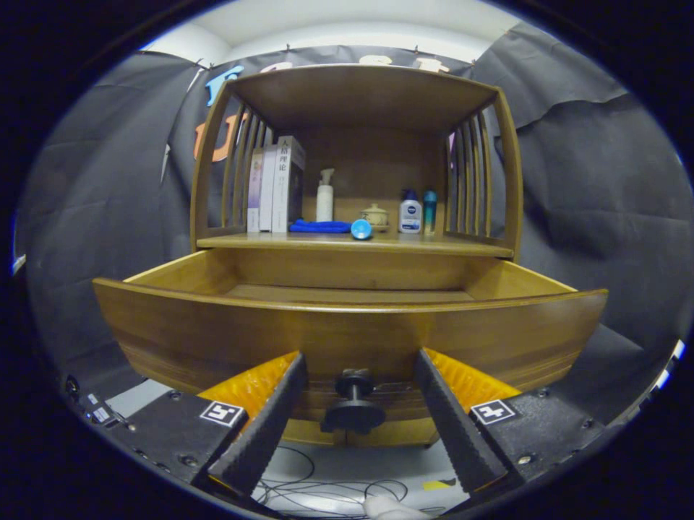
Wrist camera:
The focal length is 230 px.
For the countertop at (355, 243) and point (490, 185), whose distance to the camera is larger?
Point (490, 185)
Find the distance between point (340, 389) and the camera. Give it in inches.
5.0 in
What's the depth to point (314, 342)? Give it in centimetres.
13.8 cm
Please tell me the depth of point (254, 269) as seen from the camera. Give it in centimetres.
45.7 cm
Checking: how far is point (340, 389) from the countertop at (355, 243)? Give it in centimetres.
23.9 cm
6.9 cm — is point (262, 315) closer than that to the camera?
No
